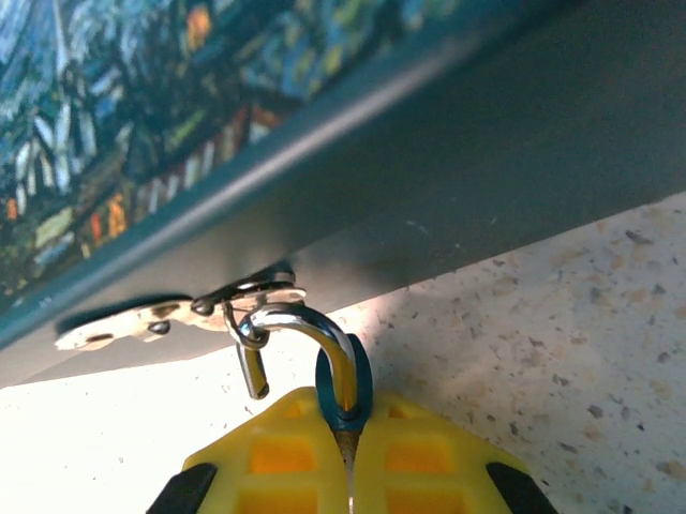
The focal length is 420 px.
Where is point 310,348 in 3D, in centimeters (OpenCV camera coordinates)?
(-1.0, 2.4, 11.7)

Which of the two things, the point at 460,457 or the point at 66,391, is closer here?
the point at 460,457

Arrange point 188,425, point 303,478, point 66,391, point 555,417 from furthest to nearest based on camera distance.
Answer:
1. point 66,391
2. point 188,425
3. point 555,417
4. point 303,478

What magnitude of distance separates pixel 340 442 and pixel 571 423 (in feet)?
0.15

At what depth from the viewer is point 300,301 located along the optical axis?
3.32 inches

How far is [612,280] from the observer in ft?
0.26

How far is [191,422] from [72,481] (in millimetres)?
92

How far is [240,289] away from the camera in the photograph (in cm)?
6.7

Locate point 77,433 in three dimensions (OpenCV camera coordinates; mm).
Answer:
(-120, 78, 187)

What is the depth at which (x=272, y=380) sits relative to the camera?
124 mm

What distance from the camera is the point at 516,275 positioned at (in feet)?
0.29

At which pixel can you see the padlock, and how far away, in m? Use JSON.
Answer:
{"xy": [344, 388], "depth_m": 0.079}

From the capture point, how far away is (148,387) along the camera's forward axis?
15.9 cm

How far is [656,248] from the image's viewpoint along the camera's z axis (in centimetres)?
7.5

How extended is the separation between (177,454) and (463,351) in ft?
0.36

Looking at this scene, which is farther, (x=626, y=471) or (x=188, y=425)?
(x=188, y=425)

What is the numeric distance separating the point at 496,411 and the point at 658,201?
51 millimetres

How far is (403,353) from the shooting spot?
0.10 m

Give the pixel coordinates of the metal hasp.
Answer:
[209,308]
